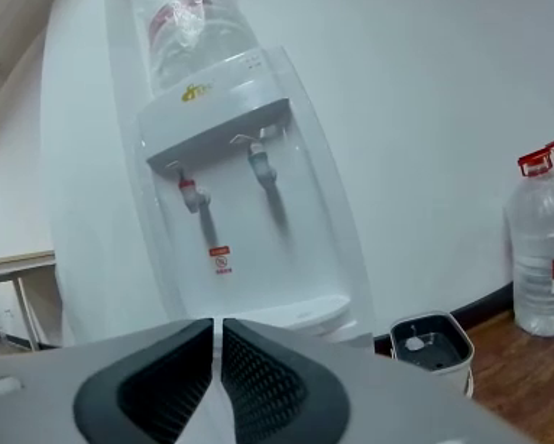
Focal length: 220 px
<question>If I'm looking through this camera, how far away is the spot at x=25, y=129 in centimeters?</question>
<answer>It's 84.0 cm away.</answer>
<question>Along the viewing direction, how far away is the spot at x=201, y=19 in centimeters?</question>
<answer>I'd say 31.6 cm.</answer>
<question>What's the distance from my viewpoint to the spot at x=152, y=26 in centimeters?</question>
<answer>The depth is 34.2 cm.</answer>
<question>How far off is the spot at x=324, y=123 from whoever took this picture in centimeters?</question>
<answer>Looks like 66.8 cm.</answer>
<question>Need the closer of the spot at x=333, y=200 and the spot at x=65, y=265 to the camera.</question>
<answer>The spot at x=333, y=200 sits closer.</answer>
